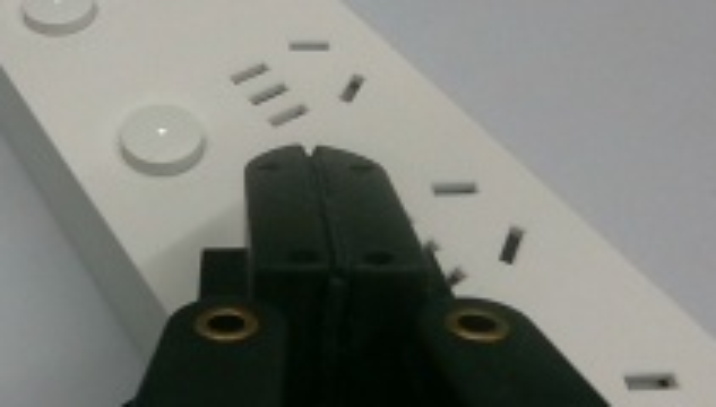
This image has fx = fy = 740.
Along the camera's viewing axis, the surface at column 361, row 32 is 15.2 centimetres out.
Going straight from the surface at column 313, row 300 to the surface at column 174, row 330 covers 1.6 centimetres.
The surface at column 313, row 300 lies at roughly 8.1 centimetres from the camera.
